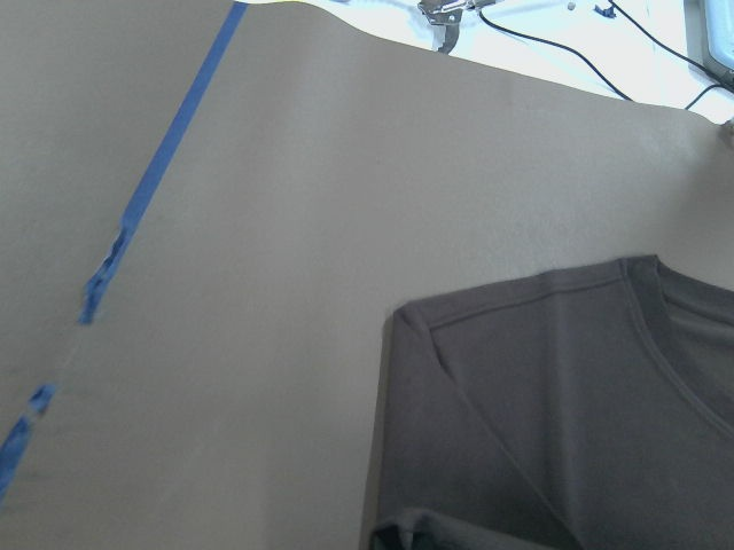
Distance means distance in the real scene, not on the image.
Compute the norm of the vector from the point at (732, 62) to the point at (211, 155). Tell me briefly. That's roughly 59 centimetres.
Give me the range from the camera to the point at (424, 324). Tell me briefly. About 28 centimetres.
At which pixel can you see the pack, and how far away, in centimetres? I'd need a view that shows the pack, and this one doesn't.
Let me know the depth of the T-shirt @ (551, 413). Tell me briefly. I'd say 27 centimetres.
